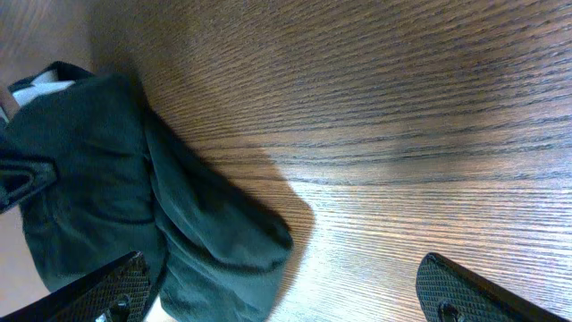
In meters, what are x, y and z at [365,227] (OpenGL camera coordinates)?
(0.041, -0.034, -0.145)

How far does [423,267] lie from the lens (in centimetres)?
9.3

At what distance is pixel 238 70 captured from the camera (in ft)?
0.50

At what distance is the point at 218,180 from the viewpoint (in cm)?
19.7

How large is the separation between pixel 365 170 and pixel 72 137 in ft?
0.57

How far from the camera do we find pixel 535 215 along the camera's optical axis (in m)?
0.10

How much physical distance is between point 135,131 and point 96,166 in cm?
3.2

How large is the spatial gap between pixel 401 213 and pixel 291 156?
2.37 inches

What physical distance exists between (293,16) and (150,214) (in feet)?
0.50

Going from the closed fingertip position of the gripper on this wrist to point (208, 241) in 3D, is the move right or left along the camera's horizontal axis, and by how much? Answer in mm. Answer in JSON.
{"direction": "left", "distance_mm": 44}

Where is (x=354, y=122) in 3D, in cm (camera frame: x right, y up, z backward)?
(3.1, 1.6, -12.6)

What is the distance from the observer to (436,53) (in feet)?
0.32

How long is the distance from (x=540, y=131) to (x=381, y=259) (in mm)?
89

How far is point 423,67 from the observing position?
0.10 metres

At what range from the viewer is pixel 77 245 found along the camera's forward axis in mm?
172

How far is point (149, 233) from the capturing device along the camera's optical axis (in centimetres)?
19.3

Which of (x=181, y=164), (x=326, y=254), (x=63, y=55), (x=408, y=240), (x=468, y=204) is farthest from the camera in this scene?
(x=63, y=55)

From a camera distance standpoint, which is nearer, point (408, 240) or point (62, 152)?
point (408, 240)

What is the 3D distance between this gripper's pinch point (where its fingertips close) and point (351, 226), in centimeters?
6.6

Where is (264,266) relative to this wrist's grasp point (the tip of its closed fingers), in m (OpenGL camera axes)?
(-0.011, -0.028, -0.077)

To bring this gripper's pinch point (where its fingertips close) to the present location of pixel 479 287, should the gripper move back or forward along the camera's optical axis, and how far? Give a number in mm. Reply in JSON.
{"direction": "back", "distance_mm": 27}

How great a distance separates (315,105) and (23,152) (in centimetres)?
17.4

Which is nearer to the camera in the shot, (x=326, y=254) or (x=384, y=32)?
(x=384, y=32)

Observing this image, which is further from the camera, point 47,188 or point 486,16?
point 47,188

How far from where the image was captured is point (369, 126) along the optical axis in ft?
0.40

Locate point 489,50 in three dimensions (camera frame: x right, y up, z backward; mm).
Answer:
(64, 34, -90)

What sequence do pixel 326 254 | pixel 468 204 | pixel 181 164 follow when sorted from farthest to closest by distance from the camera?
pixel 181 164 > pixel 326 254 > pixel 468 204
